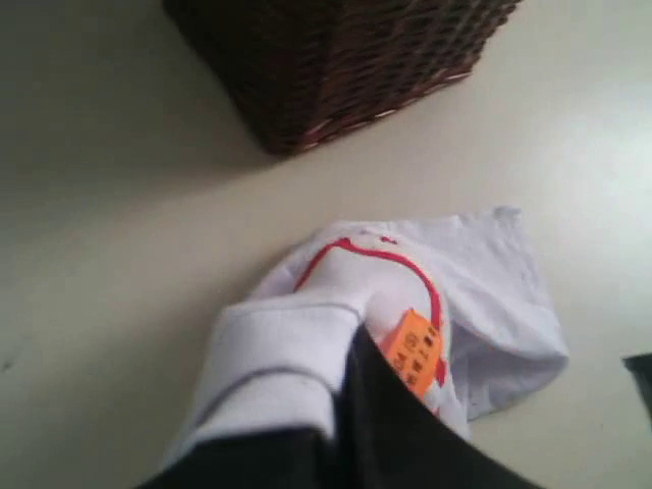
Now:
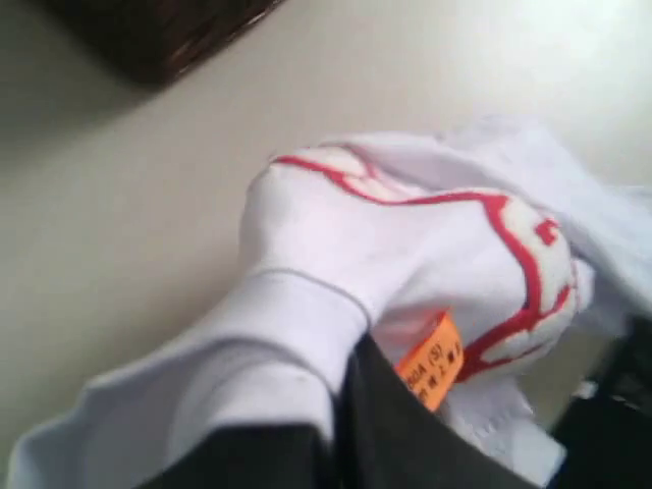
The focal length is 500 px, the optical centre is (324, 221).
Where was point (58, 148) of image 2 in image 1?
[167, 208]
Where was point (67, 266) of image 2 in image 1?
[150, 309]
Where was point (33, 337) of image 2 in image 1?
[106, 367]
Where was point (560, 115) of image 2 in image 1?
[613, 260]
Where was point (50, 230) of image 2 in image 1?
[143, 275]
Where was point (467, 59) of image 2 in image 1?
[527, 195]
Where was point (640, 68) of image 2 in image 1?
out of view
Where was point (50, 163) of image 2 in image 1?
[157, 219]
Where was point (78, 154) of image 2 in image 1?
[182, 216]
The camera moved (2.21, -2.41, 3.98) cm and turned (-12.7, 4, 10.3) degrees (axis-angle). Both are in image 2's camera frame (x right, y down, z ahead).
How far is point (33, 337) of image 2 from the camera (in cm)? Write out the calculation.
Same point in image 1: (106, 367)
Lens distortion: small
Corrected for the turn = (106, 367) rotated by (12.7, -4, -10.3) degrees = (94, 294)
Disparity in x = 94 - 33 = 61 px
Pixels from centre = 94 - 324 = -230 px
Depth = (focal length * move right - pixels from centre * move ahead) / disparity = (500 * 2.21 - (-230) * 3.98) / 61 = (1105 - (-915.4)) / 61 = 2020.4 / 61 = 33.1 cm
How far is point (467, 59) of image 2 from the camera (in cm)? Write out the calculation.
Same point in image 1: (527, 195)
Lens distortion: small
Corrected for the turn = (527, 195) rotated by (12.7, -4, -10.3) degrees = (477, 49)
Disparity in x = 477 - 467 = 10 px
Pixels from centre = 477 - 324 = 153 px
Depth = (focal length * move right - pixels from centre * move ahead) / disparity = (500 * 2.21 - 153 * 3.98) / 10 = (1105 - 608.94) / 10 = 496.06 / 10 = 49.6 cm
